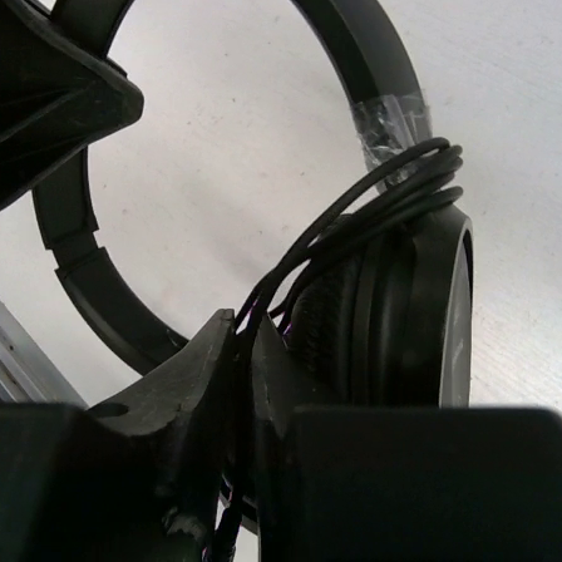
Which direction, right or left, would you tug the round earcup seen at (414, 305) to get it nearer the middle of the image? Left
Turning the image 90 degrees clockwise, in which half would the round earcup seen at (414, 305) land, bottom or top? Bottom
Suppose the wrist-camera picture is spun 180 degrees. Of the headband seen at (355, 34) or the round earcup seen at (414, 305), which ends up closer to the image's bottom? The headband
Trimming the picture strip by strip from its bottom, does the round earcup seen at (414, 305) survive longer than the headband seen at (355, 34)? No
